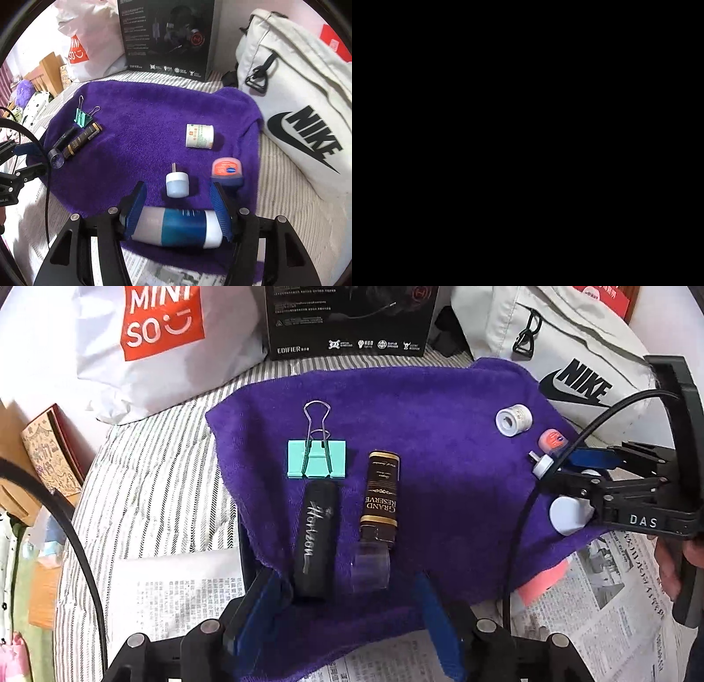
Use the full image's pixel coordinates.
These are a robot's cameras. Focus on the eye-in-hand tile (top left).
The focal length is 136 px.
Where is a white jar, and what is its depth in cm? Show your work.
Location: (199, 135)
Edges: (185, 135), (213, 137)
Apparent span = √((213 - 185)² + (137 - 135)²) = 28 px
Physical span ≈ 3.2 cm
Distance from the camera = focal length × physical span / apparent span = 136 × 3.2 / 28 = 15.5 cm
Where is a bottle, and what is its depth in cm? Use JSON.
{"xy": [176, 227], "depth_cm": 9.3}
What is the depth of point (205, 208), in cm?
13.3
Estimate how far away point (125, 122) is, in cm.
19.9
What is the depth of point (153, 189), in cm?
14.5
